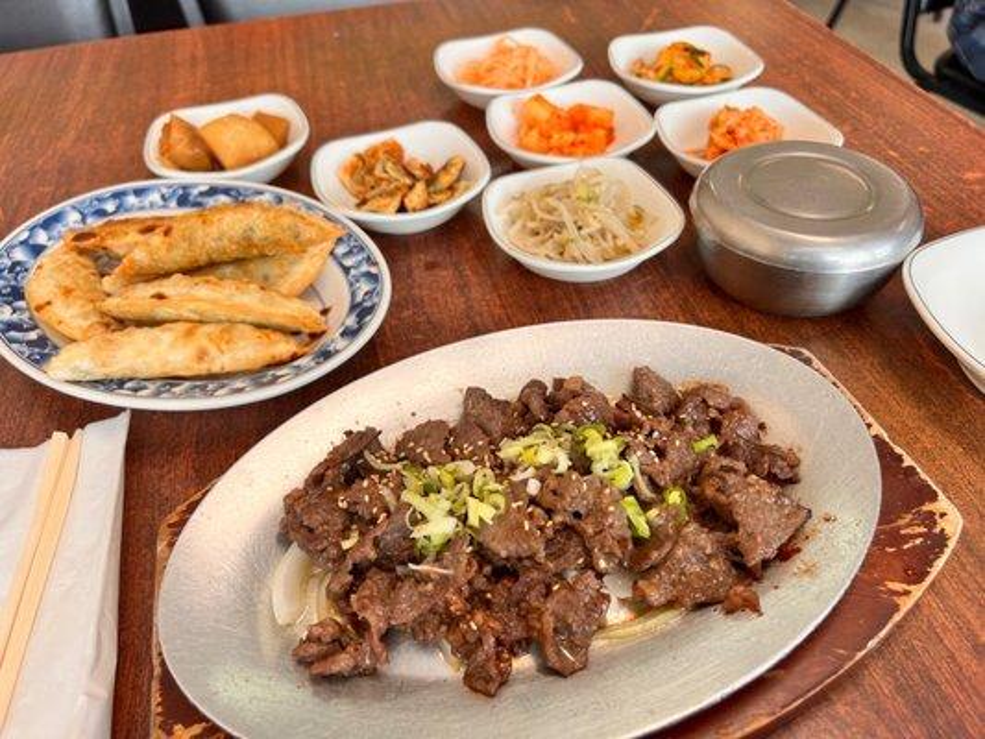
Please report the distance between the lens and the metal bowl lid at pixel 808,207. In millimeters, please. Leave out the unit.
572
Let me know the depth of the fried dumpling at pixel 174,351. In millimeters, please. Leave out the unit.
542
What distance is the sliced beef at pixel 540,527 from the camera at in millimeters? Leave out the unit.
481
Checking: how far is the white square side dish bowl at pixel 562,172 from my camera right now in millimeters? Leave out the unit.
659
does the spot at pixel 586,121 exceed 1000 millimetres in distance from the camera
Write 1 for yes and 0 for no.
0
